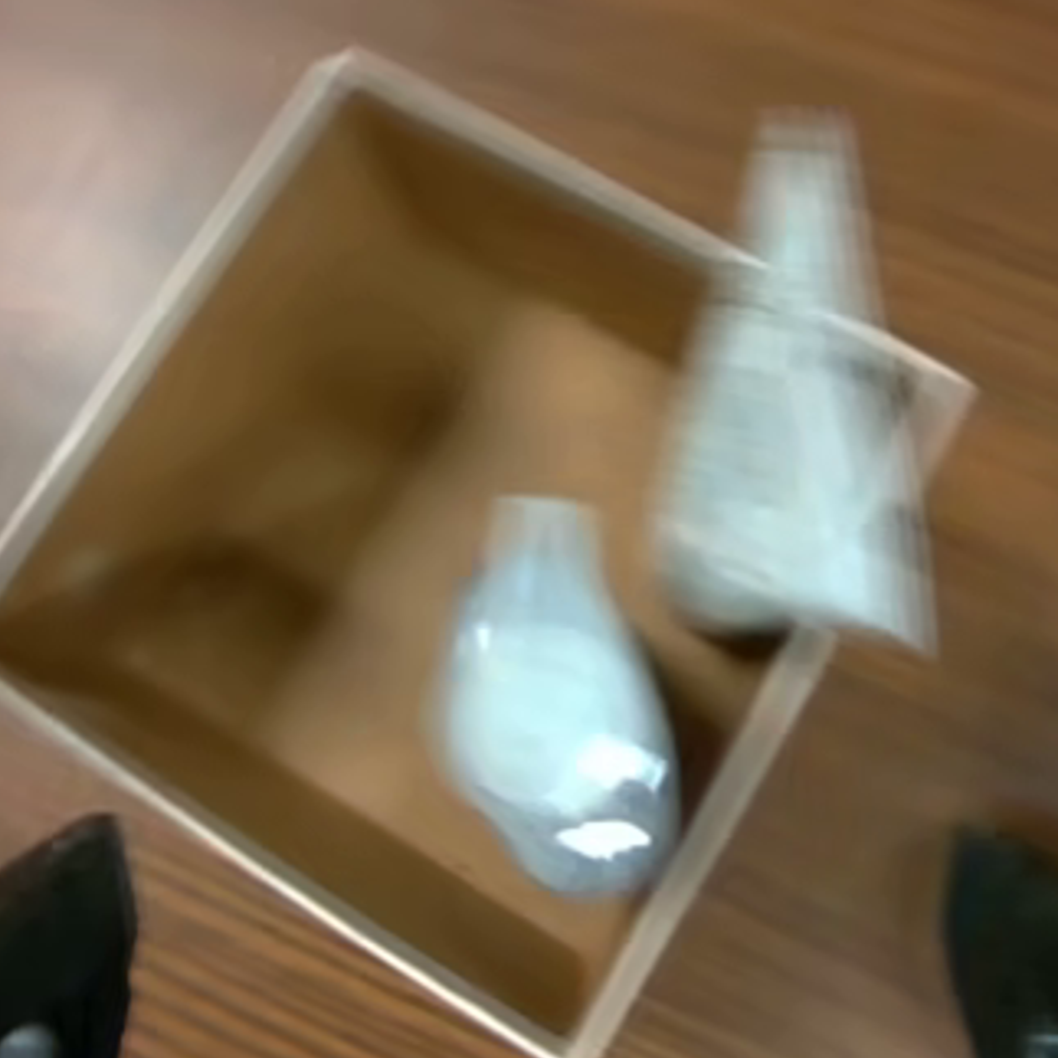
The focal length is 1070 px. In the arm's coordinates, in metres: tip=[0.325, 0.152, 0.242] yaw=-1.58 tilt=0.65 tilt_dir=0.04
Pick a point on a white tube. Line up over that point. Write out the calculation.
White tube: at (791, 434)
Going straight down, the gripper lands at: (588, 789)
Error right in the image ≈ 0.034 m
Error up in the image ≈ 0.061 m
Image right, in the arm's axes = (cos(yaw), sin(yaw)) = (cos(-1.58), sin(-1.58)) = (-0.009, -1.000)
Image up, in the arm's axes = (-sin(yaw), cos(yaw)) = (1.000, -0.009)
Move = error right × image right + error up × image up = 0.034 × (-0.009, -1.000) + 0.061 × (1.000, -0.009) = (0.061, -0.035) m
Goal = tip + move = (0.325, 0.152) + (0.061, -0.035) = (0.386, 0.117) m
Length of the move = √(0.061² + (-0.035)²) = 0.070 m
Lined up already (within 0.02 m)? 0.070 ≥ 0.02, so no
